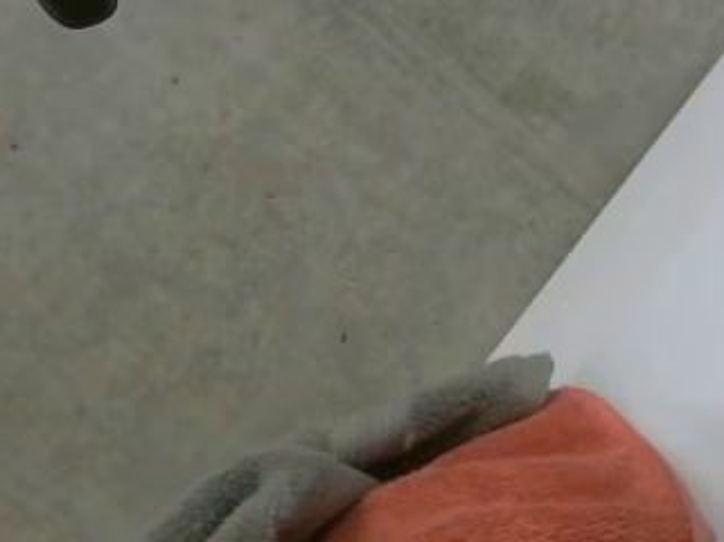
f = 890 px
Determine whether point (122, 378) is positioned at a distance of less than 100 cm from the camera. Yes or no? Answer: yes
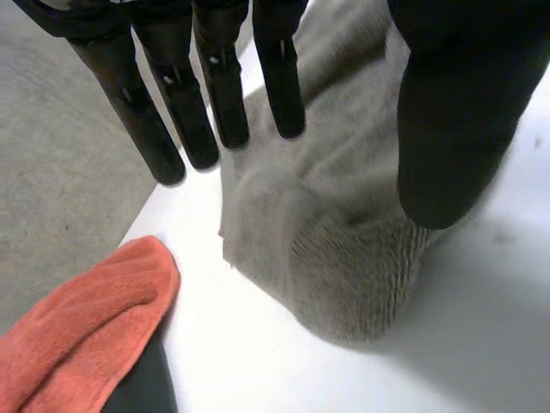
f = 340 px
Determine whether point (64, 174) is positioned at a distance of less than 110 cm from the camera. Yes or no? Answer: yes
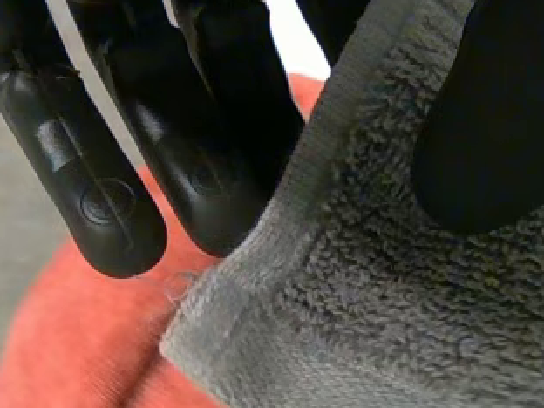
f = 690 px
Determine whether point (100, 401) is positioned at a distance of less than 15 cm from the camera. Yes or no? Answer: no
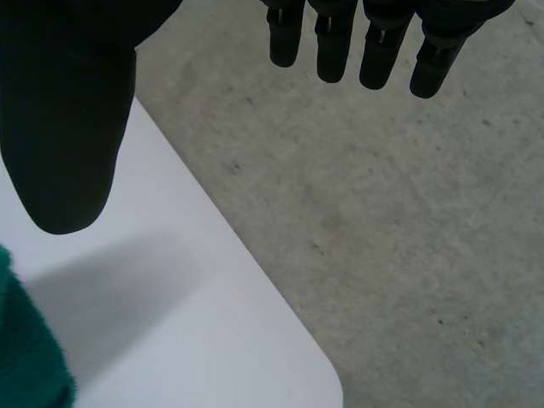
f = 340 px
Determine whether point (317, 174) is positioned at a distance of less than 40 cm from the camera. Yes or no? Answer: no
